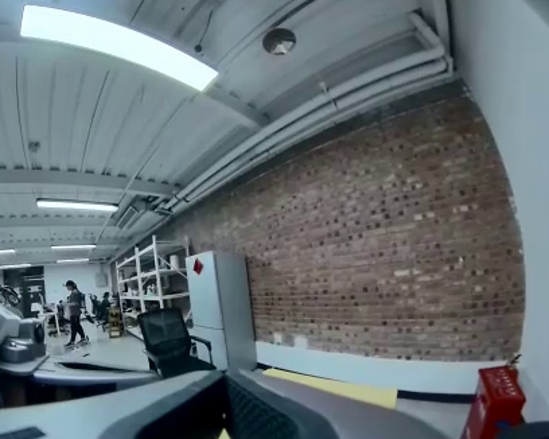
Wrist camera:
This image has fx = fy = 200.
Say the depth of the spot at [159, 156]. (in feet) Answer in JSON. Answer: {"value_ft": 8}
quick q: the spot at [320, 287] farther from cam than the spot at [221, 214]? Answer in JSON. Answer: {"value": false}
Find the depth of the spot at [81, 256]. (in feet) Answer in JSON. Answer: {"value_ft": 11}
